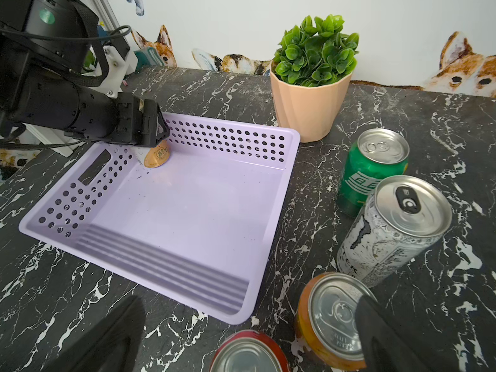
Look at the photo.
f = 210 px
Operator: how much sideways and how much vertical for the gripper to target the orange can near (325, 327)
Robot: right 5.6 cm / down 7.4 cm
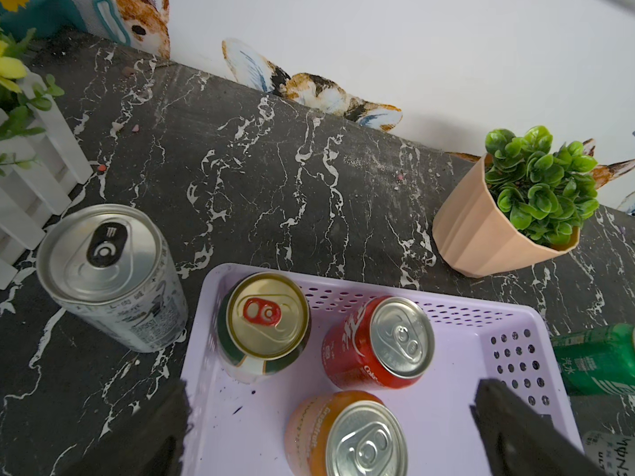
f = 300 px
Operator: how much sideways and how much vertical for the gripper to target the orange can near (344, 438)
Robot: right 0.5 cm / down 10.3 cm
